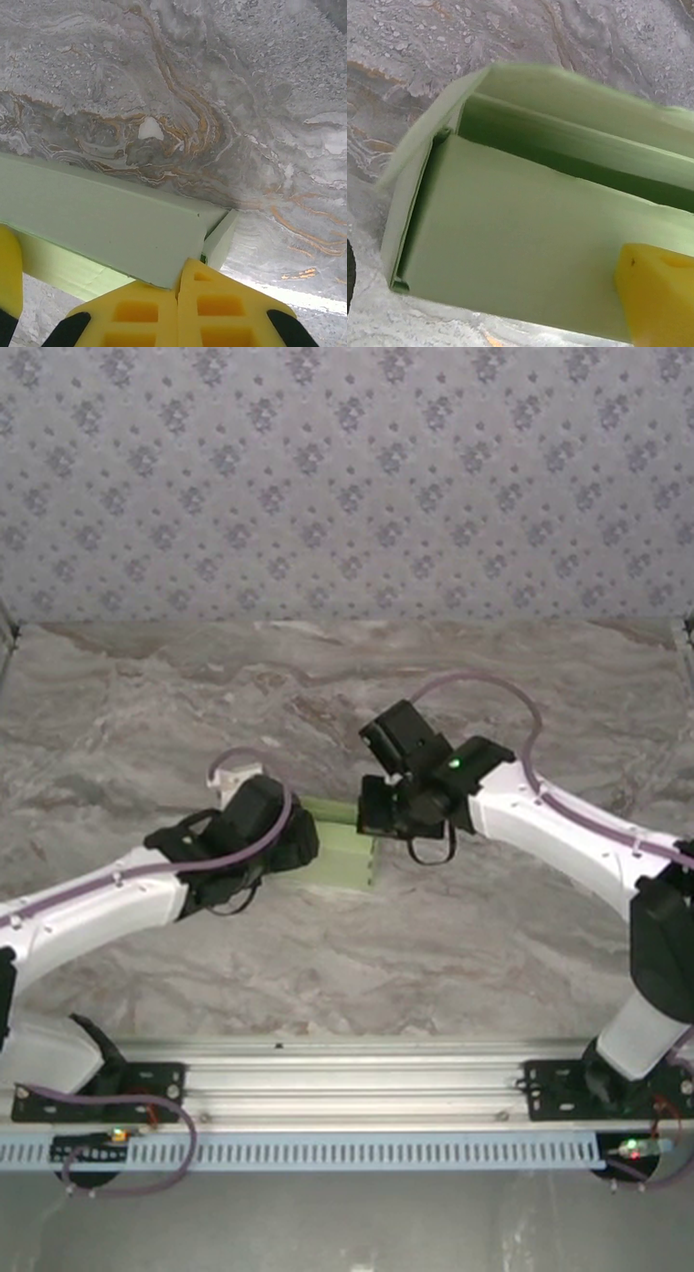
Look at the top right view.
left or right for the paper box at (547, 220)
Right
